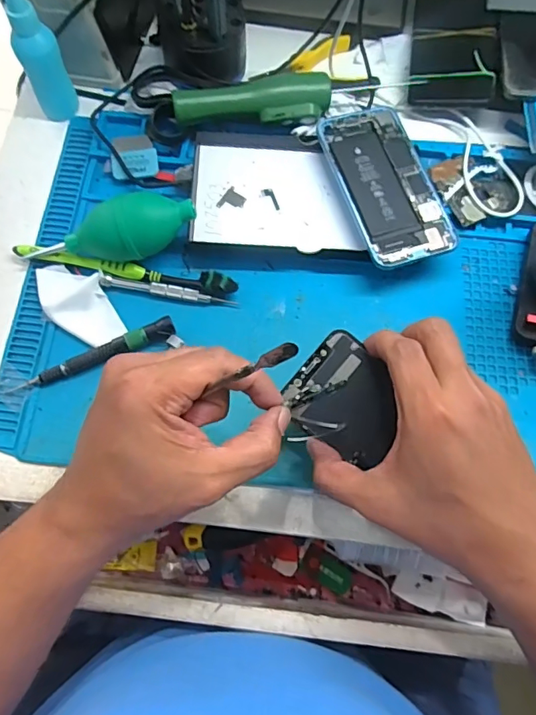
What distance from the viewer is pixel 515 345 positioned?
40.2cm

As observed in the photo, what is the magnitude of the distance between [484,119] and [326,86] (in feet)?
0.575

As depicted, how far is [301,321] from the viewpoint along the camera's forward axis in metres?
0.408

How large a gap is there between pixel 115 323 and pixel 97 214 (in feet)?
0.277

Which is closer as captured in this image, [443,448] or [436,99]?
[443,448]

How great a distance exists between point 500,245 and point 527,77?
0.157m

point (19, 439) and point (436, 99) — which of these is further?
point (436, 99)

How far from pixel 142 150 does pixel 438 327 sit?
30.7 centimetres

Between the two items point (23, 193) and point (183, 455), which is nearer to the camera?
point (183, 455)

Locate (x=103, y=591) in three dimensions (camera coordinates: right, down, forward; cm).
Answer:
(-11.8, 16.8, 35.4)

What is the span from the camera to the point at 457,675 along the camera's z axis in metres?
0.456

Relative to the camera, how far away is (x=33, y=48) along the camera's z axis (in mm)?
404

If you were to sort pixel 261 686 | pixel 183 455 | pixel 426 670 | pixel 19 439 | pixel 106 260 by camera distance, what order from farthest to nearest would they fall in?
1. pixel 426 670
2. pixel 106 260
3. pixel 19 439
4. pixel 261 686
5. pixel 183 455

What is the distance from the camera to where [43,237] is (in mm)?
423

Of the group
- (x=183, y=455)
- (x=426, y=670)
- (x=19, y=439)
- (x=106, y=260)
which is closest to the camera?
(x=183, y=455)

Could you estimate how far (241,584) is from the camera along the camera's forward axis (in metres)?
0.437

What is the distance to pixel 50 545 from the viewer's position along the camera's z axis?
0.263m

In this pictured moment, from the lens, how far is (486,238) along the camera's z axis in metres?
0.437

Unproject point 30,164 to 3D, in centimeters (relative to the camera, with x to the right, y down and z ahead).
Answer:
(-21.5, -17.6, 44.9)

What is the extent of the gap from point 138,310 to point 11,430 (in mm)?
130

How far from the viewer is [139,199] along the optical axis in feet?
1.235

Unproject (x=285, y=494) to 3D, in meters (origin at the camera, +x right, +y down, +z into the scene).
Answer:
(0.013, 0.100, 0.362)

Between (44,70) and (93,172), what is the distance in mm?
89
